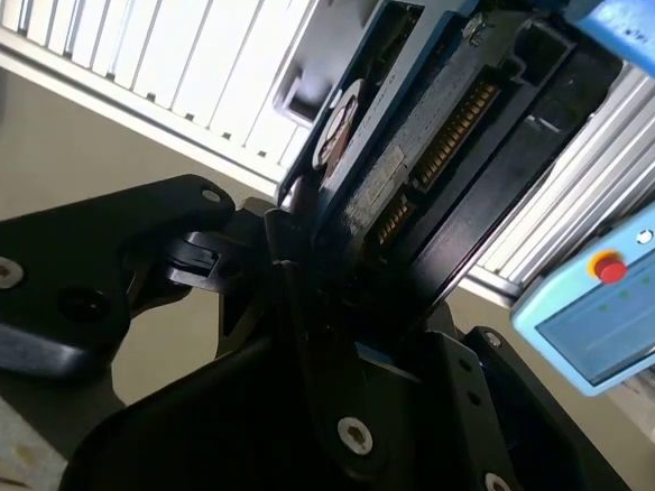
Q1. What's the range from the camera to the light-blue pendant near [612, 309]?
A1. 0.533 m

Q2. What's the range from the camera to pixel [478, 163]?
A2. 0.089 m

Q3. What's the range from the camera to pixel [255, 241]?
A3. 0.109 m

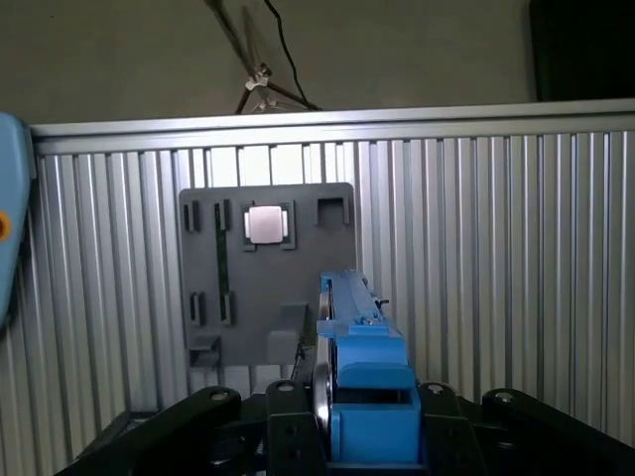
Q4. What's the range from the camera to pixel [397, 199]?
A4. 0.466 m

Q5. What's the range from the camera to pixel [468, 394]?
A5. 0.481 m

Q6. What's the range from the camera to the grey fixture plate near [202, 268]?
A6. 0.464 m

